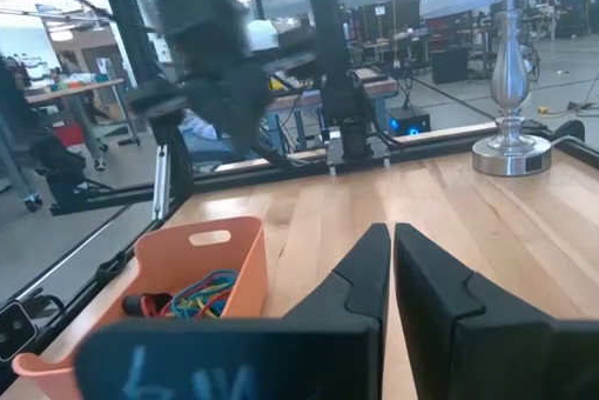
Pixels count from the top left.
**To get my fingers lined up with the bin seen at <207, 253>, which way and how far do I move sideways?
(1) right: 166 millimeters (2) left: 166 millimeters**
2

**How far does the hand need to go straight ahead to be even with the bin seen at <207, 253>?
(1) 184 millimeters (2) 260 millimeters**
2

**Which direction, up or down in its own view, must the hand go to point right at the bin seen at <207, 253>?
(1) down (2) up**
1

